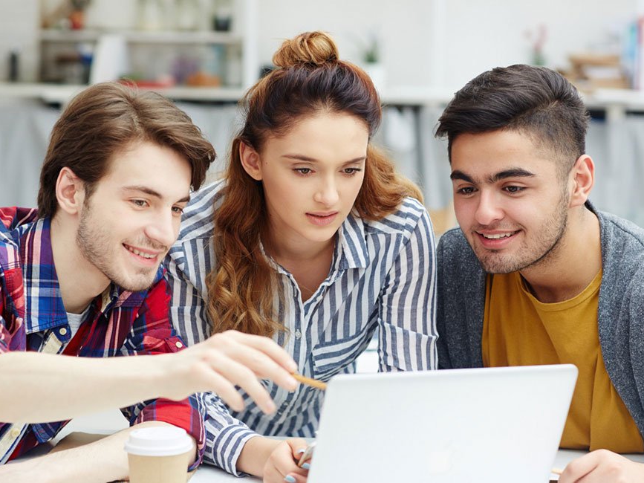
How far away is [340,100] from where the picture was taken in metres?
1.49

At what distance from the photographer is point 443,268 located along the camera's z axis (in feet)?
5.62

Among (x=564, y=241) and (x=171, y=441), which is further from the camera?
(x=564, y=241)

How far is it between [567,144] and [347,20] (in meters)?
3.19

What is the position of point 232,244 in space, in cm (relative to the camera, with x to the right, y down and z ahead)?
(-16, 0, 158)

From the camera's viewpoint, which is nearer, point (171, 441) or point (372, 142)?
point (171, 441)

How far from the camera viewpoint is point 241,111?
1.64 meters

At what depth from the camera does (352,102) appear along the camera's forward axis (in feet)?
4.89

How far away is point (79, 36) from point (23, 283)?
11.8ft

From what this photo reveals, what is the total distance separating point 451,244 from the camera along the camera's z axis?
1.73 m

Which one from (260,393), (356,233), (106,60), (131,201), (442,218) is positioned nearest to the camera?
(260,393)

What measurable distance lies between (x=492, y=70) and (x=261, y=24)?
10.4 ft

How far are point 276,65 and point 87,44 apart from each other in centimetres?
339

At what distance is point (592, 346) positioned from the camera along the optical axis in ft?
4.98

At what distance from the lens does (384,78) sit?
423 centimetres

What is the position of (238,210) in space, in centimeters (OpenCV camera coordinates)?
(-15, -5, 160)

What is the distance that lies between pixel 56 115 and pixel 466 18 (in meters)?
2.04

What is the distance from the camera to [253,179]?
164cm

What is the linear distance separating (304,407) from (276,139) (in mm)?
531

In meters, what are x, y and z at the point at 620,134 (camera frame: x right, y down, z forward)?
(1.35, -0.48, 4.08)

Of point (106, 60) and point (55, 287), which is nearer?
point (55, 287)

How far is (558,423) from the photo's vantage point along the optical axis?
1.10 meters

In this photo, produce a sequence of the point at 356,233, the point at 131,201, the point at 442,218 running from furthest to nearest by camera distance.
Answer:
the point at 442,218
the point at 356,233
the point at 131,201
